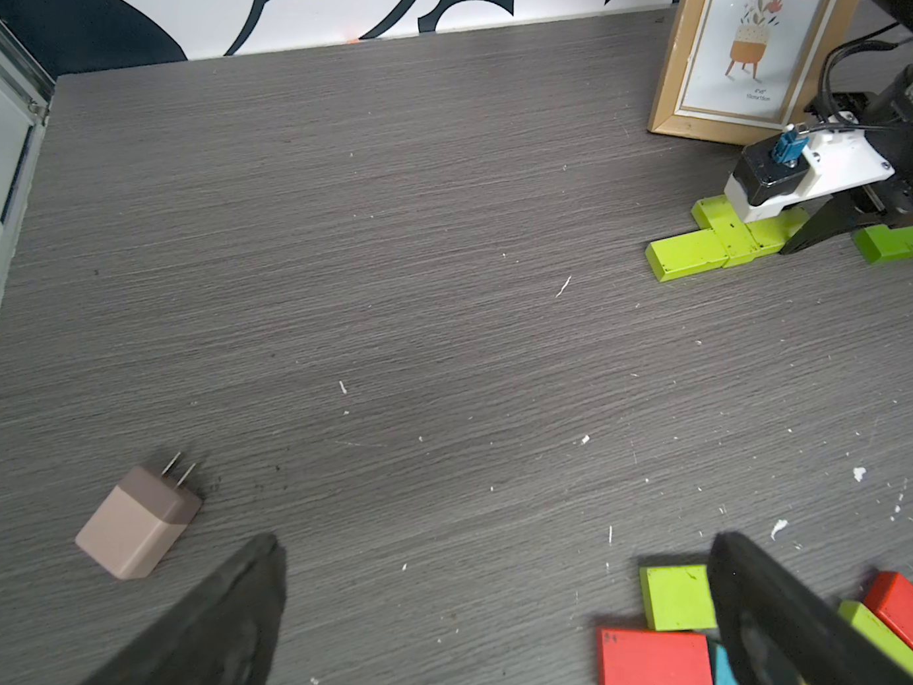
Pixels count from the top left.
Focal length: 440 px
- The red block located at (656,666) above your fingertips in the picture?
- No.
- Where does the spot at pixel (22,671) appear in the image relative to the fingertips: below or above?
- Below.
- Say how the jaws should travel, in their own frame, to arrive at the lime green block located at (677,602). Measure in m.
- 0.108 m right / 0.166 m down / 0.093 m forward.
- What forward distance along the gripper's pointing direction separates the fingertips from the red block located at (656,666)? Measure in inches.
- About 2.8 in.
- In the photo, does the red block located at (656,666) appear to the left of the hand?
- No.
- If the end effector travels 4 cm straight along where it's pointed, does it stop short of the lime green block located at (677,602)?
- Yes.
